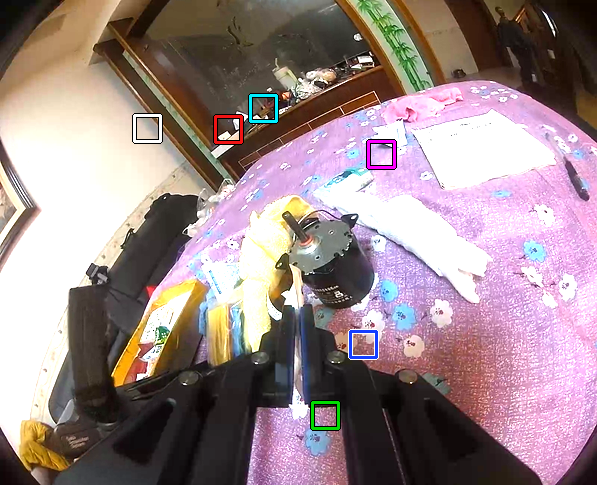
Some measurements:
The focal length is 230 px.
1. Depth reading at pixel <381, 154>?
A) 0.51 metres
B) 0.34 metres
B)
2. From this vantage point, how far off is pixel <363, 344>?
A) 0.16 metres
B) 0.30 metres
A)
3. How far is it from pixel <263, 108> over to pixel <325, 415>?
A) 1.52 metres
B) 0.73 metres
A)
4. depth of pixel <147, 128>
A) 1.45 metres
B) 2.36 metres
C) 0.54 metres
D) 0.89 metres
A)
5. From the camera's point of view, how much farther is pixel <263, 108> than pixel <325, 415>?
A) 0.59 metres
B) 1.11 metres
B)
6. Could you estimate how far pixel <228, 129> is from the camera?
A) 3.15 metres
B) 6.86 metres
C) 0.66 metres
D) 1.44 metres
D)
